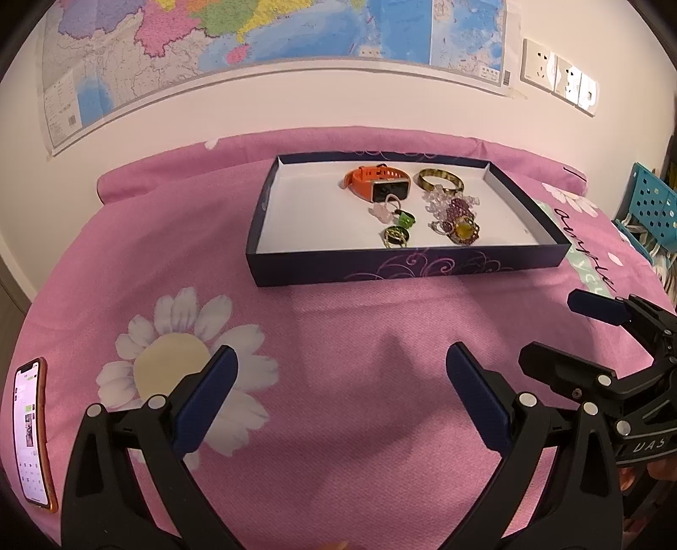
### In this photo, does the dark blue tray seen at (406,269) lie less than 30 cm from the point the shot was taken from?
yes

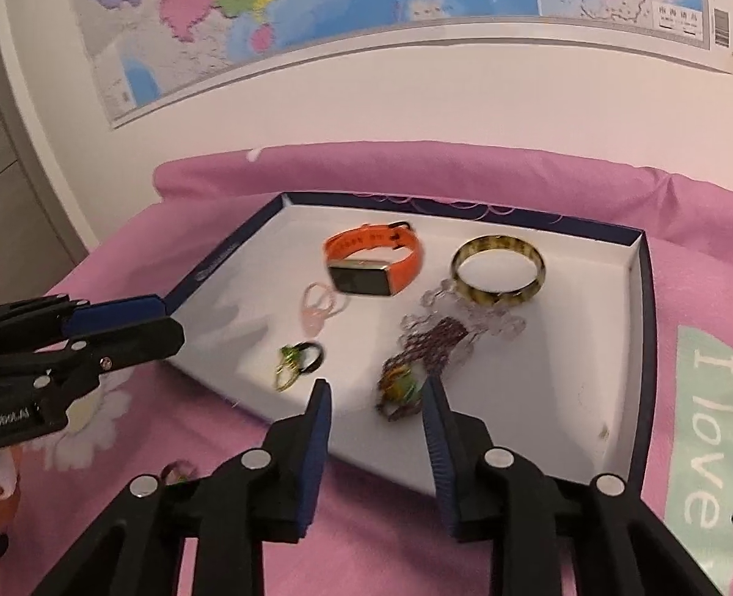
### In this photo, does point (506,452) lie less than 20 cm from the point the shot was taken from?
yes

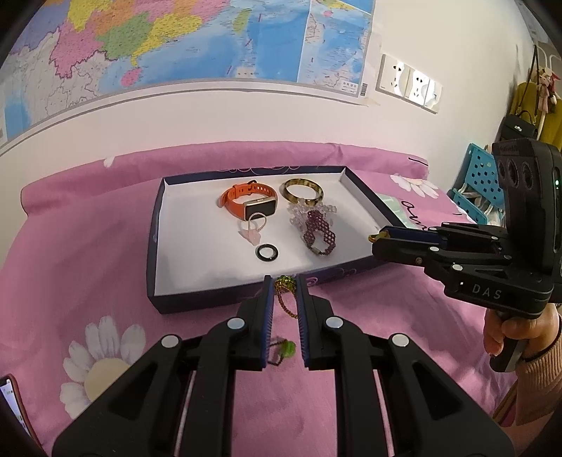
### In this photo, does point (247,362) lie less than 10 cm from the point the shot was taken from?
yes

